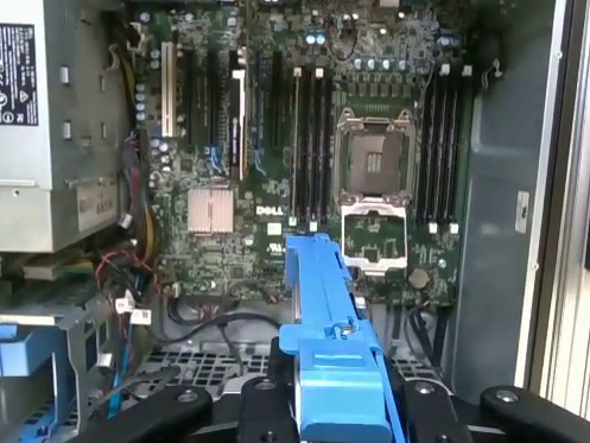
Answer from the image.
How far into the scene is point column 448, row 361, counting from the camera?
Point column 448, row 361 sits 51.0 cm from the camera.
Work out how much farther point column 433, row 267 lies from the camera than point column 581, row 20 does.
How much farther point column 433, row 267 is than point column 581, row 20 from the camera: 18.9 cm.
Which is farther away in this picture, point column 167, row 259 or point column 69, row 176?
When point column 167, row 259 and point column 69, row 176 are compared by camera distance, the farther is point column 167, row 259.
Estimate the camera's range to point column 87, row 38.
The camera is separated from point column 87, row 38 by 35.9 cm.
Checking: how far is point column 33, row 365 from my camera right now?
The depth of point column 33, row 365 is 36.1 cm.
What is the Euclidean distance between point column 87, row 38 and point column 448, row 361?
The estimated distance from point column 448, row 361 to point column 87, row 38 is 46.5 cm.
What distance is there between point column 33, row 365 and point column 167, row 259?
Straight-line distance, point column 33, row 365 to point column 167, row 259: 15.9 cm.
